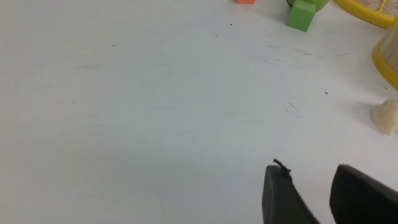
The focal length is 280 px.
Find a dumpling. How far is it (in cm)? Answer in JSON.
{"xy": [385, 116], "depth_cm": 31.6}
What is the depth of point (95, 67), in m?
0.304
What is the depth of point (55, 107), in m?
0.256
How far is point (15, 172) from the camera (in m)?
0.206
